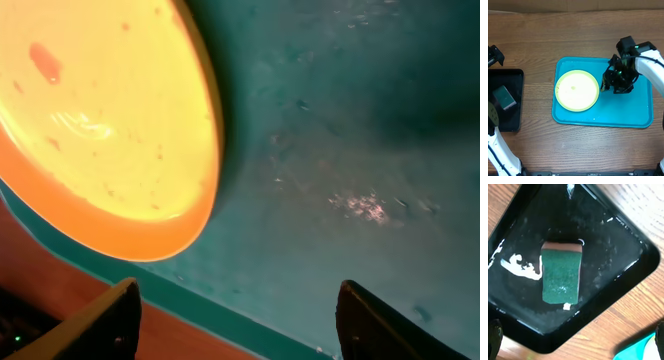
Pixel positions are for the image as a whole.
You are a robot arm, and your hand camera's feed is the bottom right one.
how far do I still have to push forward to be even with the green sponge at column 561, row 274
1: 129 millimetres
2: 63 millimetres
1
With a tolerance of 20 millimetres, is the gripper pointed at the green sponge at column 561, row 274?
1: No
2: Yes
1
